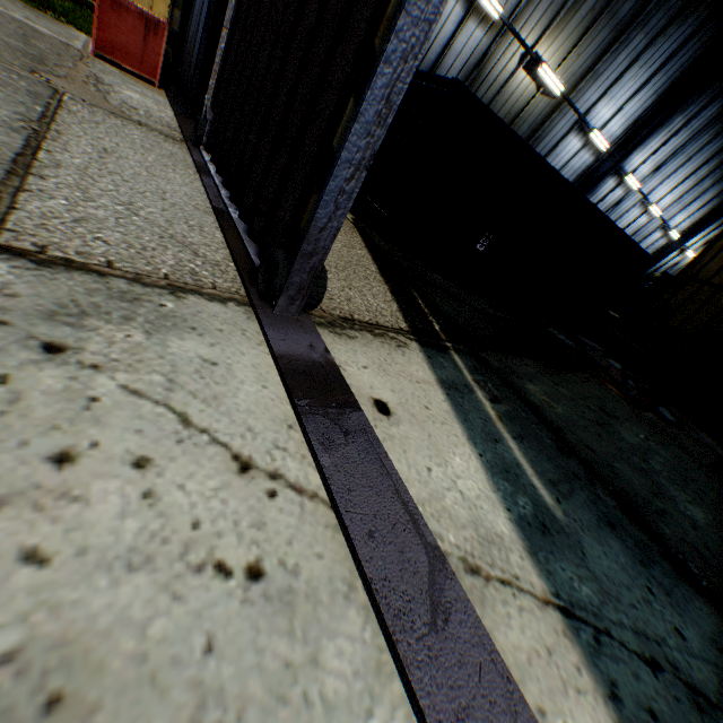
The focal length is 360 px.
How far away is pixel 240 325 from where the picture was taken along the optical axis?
251 centimetres

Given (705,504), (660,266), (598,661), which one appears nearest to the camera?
(598,661)

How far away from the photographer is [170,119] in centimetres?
636

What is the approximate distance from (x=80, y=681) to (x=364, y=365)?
2.27 m

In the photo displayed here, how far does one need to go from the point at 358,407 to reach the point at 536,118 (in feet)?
56.1

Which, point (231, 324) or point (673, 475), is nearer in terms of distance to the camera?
point (231, 324)

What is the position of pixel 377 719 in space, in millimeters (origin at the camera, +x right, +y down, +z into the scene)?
(53, 1162, 1175)

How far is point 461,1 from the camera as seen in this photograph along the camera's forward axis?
10.6 meters

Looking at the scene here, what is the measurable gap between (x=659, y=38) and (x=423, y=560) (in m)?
20.1

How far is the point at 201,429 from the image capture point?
1.71 m

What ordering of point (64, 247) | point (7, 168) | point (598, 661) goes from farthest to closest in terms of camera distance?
1. point (7, 168)
2. point (64, 247)
3. point (598, 661)

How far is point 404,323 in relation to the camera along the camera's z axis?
13.5 ft

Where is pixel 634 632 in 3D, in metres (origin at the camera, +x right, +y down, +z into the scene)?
(1.55, 1.54, 2.05)

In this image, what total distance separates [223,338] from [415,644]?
1.89 meters

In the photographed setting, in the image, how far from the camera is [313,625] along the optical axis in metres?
1.29

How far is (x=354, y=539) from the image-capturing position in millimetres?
1586

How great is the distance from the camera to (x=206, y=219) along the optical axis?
367cm

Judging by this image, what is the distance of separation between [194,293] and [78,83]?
5.44 m

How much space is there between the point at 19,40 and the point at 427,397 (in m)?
8.28

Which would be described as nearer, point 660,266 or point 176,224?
point 176,224

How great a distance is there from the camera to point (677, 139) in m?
17.6

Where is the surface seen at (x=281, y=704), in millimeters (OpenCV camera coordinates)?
(-240, 1034, 1090)
